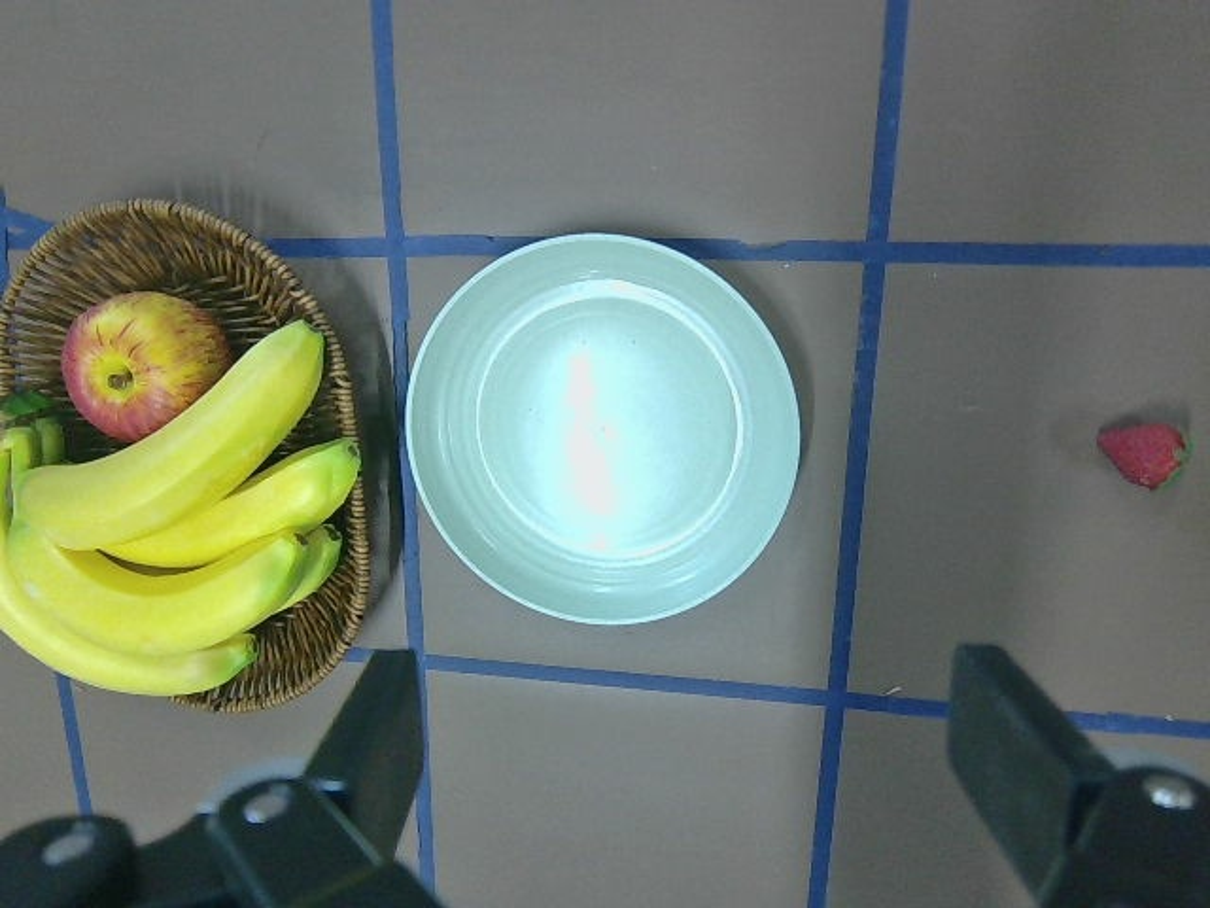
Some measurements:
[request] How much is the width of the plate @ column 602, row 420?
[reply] 19.7 cm.
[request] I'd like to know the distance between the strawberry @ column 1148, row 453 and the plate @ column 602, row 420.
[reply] 25.3 cm.
